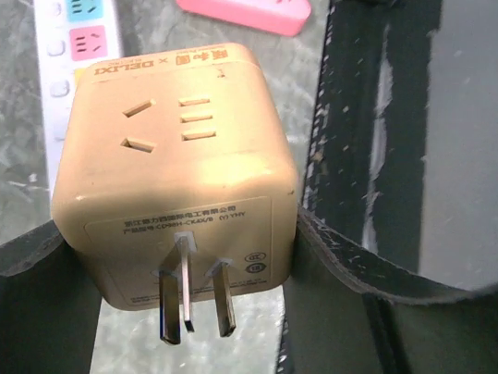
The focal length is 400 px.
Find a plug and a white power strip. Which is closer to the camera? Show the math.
Plug: pixel (179, 161), depth ≈ 8.9 cm
White power strip: pixel (73, 13), depth ≈ 38.6 cm
Compare the depths: 8.9 < 38.6
Closer to the camera: plug
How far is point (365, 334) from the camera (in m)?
0.07
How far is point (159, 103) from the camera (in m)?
0.10
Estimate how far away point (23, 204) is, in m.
0.37
